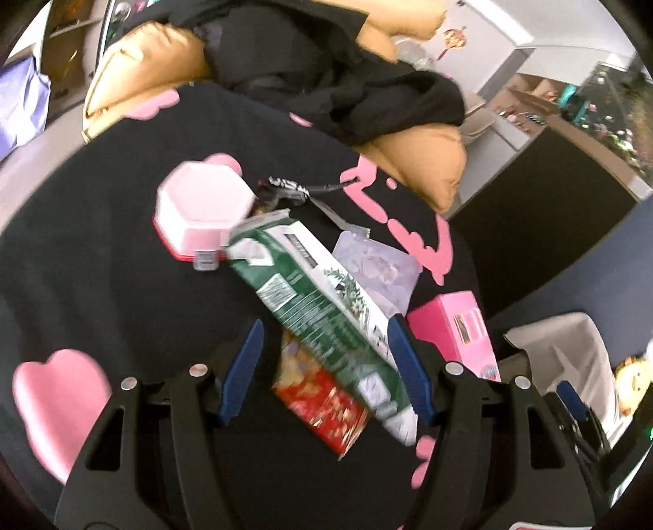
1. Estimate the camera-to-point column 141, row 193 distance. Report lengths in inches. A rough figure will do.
6 in, roughly.
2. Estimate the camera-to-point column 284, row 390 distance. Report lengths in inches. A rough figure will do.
5 in, roughly.
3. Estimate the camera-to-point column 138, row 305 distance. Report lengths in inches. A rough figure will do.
5 in, roughly.
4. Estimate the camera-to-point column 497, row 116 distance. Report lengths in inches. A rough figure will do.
75 in, roughly.
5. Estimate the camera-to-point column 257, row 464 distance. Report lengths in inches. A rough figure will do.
4 in, roughly.
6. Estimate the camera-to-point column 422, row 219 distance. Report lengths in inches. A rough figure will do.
14 in, roughly.
